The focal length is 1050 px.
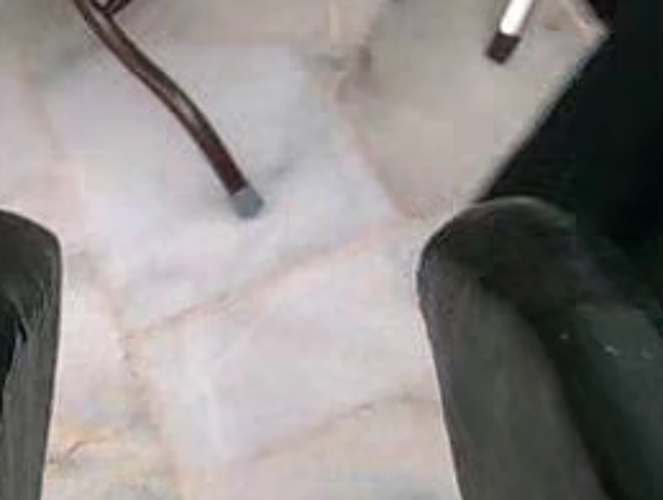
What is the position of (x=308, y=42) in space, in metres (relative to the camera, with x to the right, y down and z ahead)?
(-0.025, -0.214, 1.073)

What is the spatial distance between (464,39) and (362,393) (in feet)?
1.392

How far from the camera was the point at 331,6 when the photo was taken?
3.632 ft

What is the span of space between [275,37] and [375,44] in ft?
0.338

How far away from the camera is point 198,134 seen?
894mm

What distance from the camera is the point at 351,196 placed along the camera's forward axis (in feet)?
3.182

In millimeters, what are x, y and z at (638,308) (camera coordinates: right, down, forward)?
(21, 4, 77)

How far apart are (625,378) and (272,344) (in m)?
0.814

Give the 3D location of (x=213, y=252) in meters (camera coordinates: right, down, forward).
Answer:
(-0.105, 0.002, 0.917)

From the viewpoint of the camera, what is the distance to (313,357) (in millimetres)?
878

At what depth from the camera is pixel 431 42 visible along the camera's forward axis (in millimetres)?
1094

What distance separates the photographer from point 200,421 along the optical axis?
83.3cm

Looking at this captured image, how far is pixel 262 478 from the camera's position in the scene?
0.817 meters

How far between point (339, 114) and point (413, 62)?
0.107 meters

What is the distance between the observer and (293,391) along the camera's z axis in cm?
86.0

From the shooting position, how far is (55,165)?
0.946m

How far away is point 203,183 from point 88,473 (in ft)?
0.957

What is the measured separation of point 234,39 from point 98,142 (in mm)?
192
